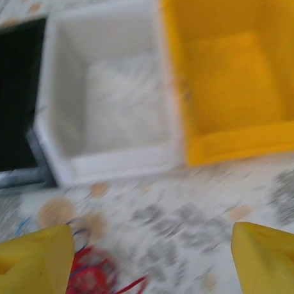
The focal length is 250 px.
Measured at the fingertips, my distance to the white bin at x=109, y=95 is nine inches.
